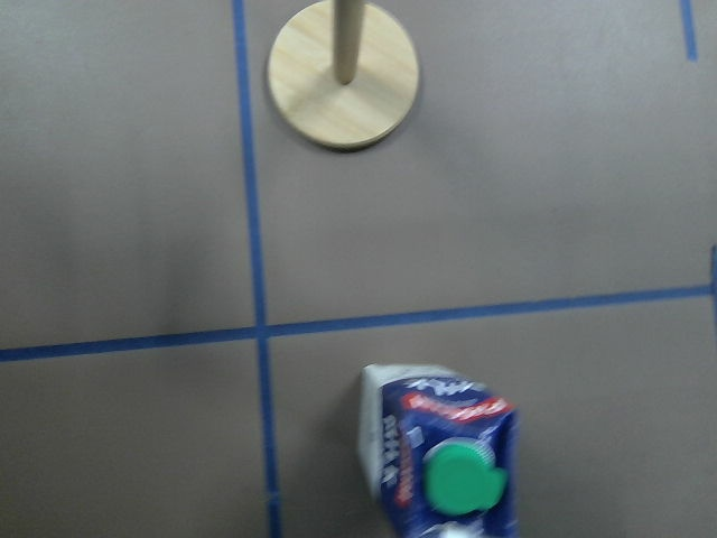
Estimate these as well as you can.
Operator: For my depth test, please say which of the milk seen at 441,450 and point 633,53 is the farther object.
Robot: point 633,53
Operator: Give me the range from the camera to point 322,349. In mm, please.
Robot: 434
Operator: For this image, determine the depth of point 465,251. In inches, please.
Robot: 17.6
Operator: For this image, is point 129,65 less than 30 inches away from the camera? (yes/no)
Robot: Yes
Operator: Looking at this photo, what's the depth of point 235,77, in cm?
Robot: 44.1
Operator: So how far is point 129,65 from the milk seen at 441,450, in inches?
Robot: 15.5
